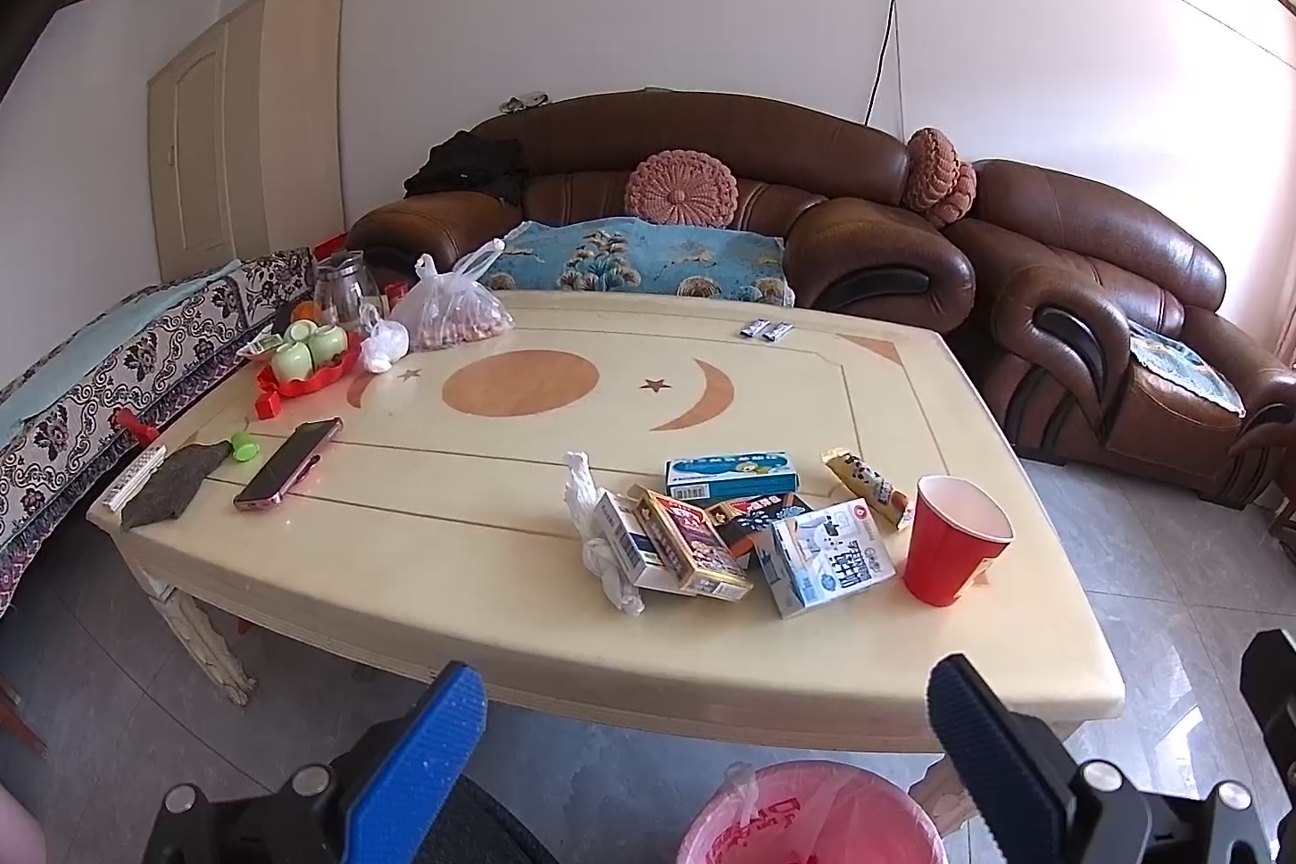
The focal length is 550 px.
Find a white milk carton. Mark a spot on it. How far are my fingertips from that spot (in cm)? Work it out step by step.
Where the fingertips would meet: at (710, 655), depth ≈ 13.1 cm
White milk carton: at (823, 561), depth ≈ 38.0 cm
Ahead = object depth − fingertip depth = 38.0 − 13.1 = 24.9 cm
Right of the fingertips ≈ 7.9 cm
Down from the fingertips ≈ 0.0 cm
Total distance = √(ahead² + right² + down²) = √(24.9² + 7.9² + 0.0²) = 26.1 cm
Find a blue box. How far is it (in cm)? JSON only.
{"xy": [731, 475], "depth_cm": 46.9}
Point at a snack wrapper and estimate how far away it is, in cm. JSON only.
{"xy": [868, 477], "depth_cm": 50.0}
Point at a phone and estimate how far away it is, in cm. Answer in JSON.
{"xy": [289, 463], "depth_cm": 47.8}
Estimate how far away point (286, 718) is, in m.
0.715
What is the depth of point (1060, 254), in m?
1.533
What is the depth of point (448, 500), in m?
0.479
